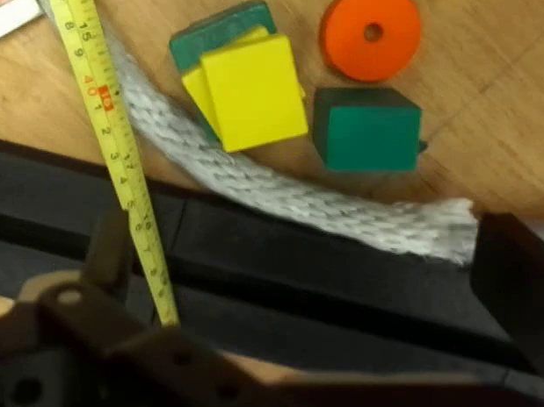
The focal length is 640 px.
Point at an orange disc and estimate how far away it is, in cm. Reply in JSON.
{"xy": [370, 24], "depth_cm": 24.6}
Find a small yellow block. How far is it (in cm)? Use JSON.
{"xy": [249, 67], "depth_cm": 21.2}
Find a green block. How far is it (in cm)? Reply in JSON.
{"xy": [366, 117], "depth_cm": 22.7}
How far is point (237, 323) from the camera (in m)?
0.275
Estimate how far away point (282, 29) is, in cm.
25.3
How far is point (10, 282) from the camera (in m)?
0.272
